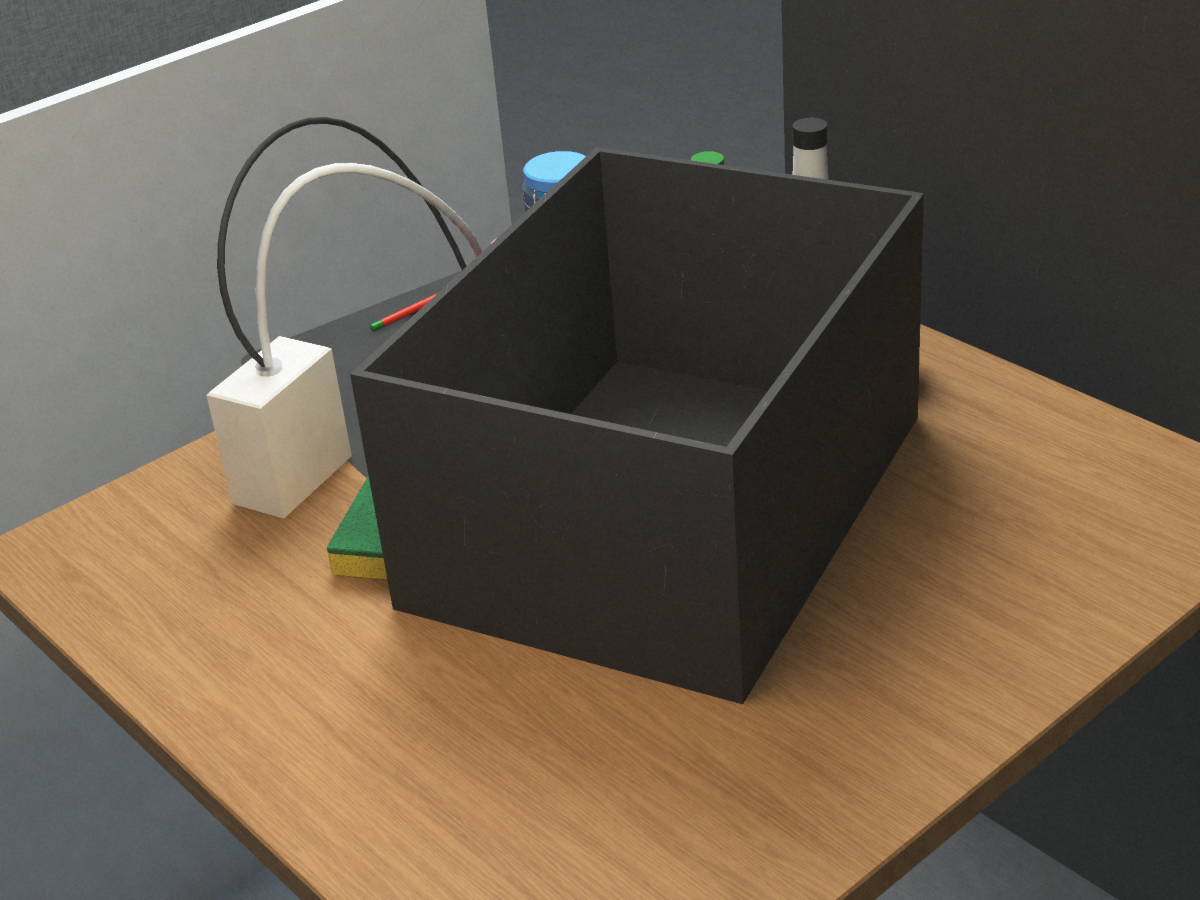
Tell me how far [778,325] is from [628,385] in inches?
6.22

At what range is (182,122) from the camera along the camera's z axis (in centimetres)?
185.4

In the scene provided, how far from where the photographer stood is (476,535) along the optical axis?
1.339m

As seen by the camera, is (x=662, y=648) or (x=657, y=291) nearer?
(x=662, y=648)

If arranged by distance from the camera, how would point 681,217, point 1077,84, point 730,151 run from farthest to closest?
point 730,151
point 1077,84
point 681,217

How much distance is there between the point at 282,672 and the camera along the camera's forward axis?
4.519 feet

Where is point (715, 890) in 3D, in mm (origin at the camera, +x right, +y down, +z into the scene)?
(75, 285, 1166)

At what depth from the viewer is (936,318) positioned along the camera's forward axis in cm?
201.2

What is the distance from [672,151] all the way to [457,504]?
9.332 feet

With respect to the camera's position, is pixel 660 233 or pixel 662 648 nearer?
pixel 662 648

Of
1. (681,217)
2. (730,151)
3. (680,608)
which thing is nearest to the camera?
(680,608)

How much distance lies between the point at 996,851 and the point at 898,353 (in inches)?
40.04

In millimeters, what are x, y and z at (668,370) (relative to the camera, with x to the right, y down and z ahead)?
(64, -74, 1686)

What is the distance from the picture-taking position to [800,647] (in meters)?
1.355

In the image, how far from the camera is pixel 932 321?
6.624ft

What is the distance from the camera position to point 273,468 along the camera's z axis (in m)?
1.511

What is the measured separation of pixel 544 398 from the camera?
5.197 feet

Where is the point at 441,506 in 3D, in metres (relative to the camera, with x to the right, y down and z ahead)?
(-0.118, 0.042, 1.339)

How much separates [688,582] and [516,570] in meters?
0.144

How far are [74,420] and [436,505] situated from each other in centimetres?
71.4

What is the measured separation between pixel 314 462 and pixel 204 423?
0.499 meters

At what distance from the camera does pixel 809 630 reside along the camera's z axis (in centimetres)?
137.1

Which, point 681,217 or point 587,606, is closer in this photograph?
point 587,606
